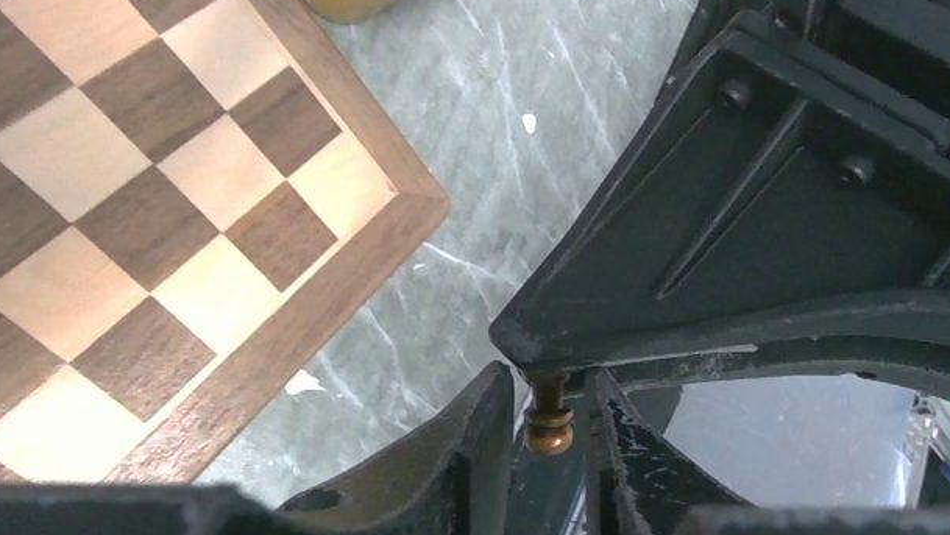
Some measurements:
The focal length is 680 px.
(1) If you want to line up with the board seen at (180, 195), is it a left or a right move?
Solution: Left.
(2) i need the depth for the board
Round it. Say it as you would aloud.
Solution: Twenty-three centimetres.
